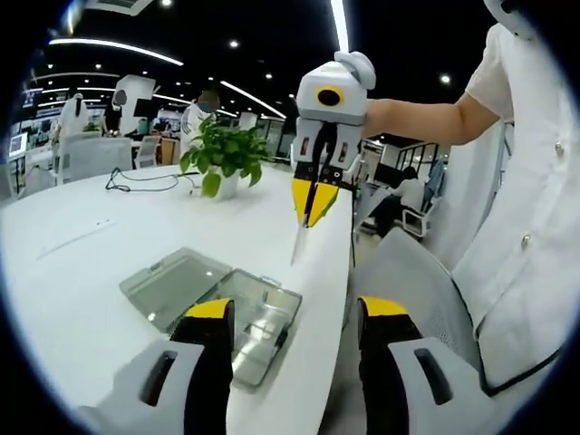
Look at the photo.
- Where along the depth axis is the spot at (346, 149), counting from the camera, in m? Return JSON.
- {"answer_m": 0.197}
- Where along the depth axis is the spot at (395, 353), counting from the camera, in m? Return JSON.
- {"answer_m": 0.050}
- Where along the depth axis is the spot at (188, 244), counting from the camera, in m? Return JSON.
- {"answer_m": 0.382}
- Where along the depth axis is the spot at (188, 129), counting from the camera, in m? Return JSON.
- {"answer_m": 1.194}
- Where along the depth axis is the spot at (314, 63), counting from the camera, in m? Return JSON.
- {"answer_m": 3.014}
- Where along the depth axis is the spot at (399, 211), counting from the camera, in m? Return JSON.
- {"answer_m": 2.399}
